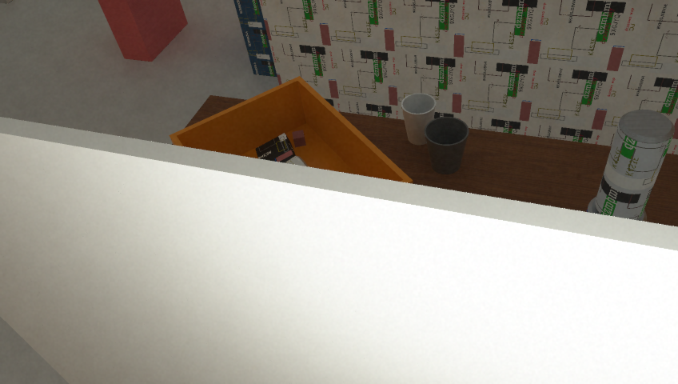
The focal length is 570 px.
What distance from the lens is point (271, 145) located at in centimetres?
120.0

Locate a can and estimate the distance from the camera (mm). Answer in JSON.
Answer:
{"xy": [634, 163], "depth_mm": 607}

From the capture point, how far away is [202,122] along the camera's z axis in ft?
3.78

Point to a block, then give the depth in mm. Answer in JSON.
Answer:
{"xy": [299, 138], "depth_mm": 1230}

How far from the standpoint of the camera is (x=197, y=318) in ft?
2.23

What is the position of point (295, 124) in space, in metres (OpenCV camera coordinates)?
(-0.097, -0.151, 1.283)

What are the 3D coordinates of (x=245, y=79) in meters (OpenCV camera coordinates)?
(-0.413, -0.494, 2.521)

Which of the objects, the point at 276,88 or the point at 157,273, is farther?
the point at 276,88

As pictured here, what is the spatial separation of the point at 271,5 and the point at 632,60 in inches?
37.04

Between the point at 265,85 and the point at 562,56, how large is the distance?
1.38m

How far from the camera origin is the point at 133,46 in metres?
2.68

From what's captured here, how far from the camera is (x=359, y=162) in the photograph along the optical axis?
1.12 metres

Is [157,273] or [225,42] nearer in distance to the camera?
[157,273]

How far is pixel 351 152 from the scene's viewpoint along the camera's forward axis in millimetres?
1133

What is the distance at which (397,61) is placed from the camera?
5.221ft

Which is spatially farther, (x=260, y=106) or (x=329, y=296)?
(x=260, y=106)

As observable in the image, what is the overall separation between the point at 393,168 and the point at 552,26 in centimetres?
66.0

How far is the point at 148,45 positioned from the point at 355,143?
1.92 meters

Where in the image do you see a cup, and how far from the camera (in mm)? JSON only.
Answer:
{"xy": [446, 135], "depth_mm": 1146}

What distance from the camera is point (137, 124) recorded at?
238.9cm
